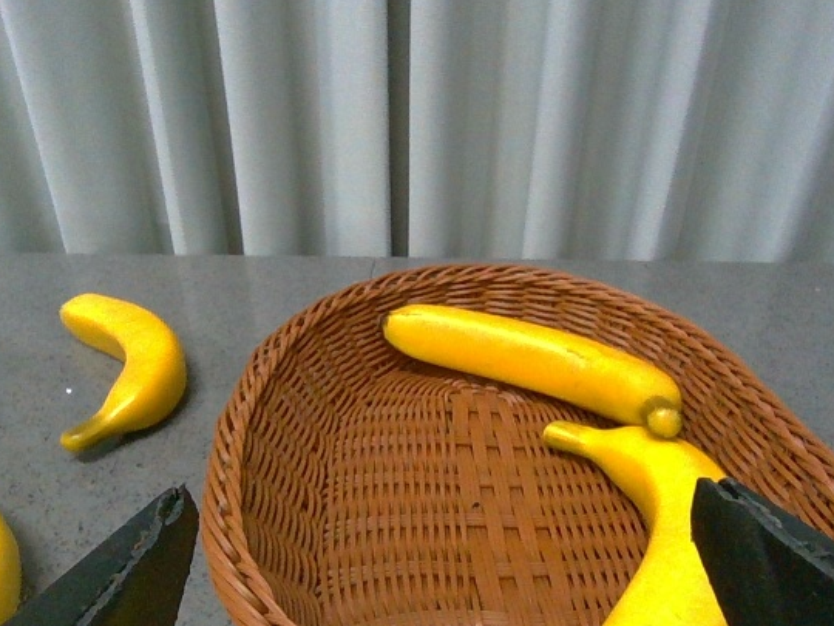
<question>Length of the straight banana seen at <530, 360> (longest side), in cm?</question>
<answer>17.7</answer>
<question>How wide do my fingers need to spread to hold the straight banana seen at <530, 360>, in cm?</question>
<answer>3.9</answer>
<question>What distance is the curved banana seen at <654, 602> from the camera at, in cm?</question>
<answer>21.6</answer>
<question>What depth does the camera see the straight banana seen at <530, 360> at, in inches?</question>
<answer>14.4</answer>
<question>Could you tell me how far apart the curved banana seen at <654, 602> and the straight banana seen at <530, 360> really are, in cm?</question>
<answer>17.4</answer>
